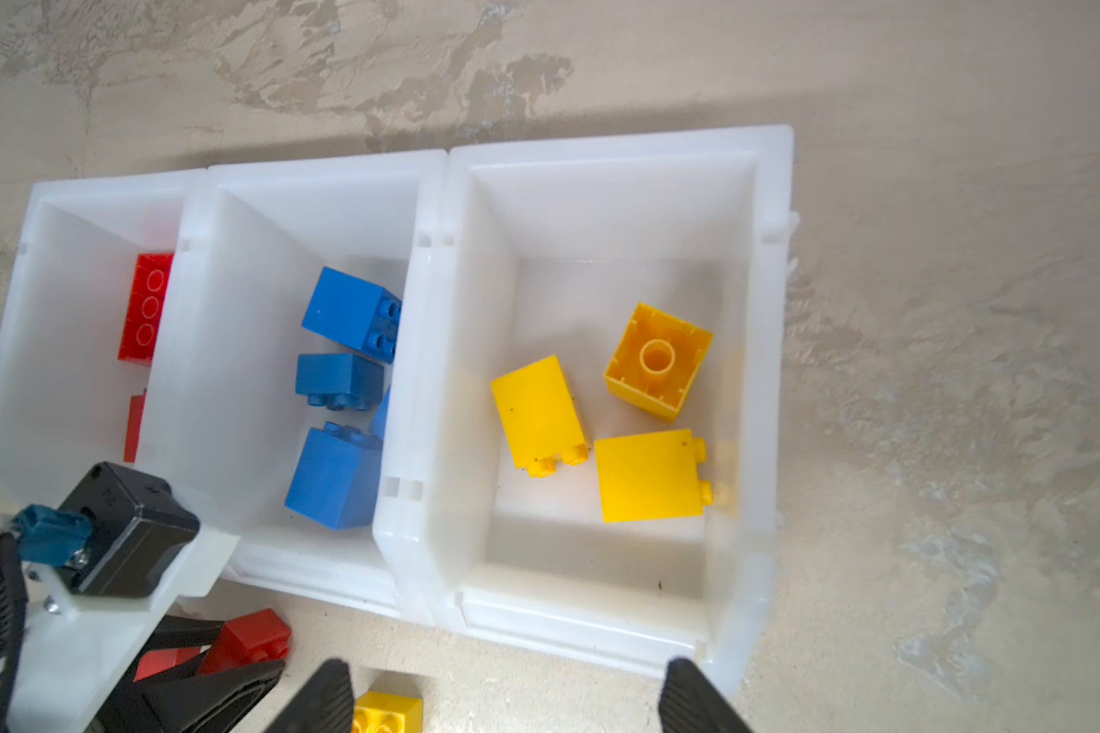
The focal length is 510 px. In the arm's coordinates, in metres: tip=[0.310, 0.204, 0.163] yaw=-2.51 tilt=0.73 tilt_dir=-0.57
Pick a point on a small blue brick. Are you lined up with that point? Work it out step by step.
Small blue brick: at (354, 311)
Spot straight below the gripper: (586, 604)
Error right in the picture ≈ -0.111 m
Error up in the picture ≈ 0.126 m
Picture right, in the arm's axes = (cos(yaw), sin(yaw)) = (cos(-2.51), sin(-2.51)) = (-0.807, -0.590)
Picture up, in the arm's axes = (-sin(yaw), cos(yaw)) = (0.590, -0.807)
Move = error right × picture right + error up × picture up = -0.111 × (-0.807, -0.590) + 0.126 × (0.590, -0.807) = (0.164, -0.036) m
Target = tip + move = (0.310, 0.204) + (0.164, -0.036) = (0.474, 0.168) m
Length of the move = √(0.164² + (-0.036)²) = 0.168 m
Lined up (within 0.02 m)? 0.168 ≥ 0.02, so no
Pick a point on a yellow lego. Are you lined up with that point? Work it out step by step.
Yellow lego: at (657, 361)
Spot straight below the gripper: (586, 604)
Error right in the picture ≈ 0.032 m
Error up in the picture ≈ 0.089 m
Picture right, in the arm's axes = (cos(yaw), sin(yaw)) = (cos(-2.51), sin(-2.51)) = (-0.807, -0.590)
Picture up, in the arm's axes = (-sin(yaw), cos(yaw)) = (0.590, -0.807)
Move = error right × picture right + error up × picture up = 0.032 × (-0.807, -0.590) + 0.089 × (0.590, -0.807) = (0.027, -0.091) m
Target = tip + move = (0.310, 0.204) + (0.027, -0.091) = (0.337, 0.113) m
Length of the move = √(0.027² + (-0.091)²) = 0.095 m
Lined up (within 0.02 m)? 0.095 ≥ 0.02, so no
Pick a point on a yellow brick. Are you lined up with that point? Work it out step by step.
Yellow brick: at (652, 484)
Spot straight below the gripper: (586, 604)
Error right in the picture ≈ 0.027 m
Error up in the picture ≈ 0.042 m
Picture right, in the arm's axes = (cos(yaw), sin(yaw)) = (cos(-2.51), sin(-2.51)) = (-0.807, -0.590)
Picture up, in the arm's axes = (-sin(yaw), cos(yaw)) = (0.590, -0.807)
Move = error right × picture right + error up × picture up = 0.027 × (-0.807, -0.590) + 0.042 × (0.590, -0.807) = (0.003, -0.050) m
Target = tip + move = (0.310, 0.204) + (0.003, -0.050) = (0.313, 0.154) m
Length of the move = √(0.003² + (-0.050)²) = 0.050 m
Lined up (within 0.02 m)? 0.050 ≥ 0.02, so no
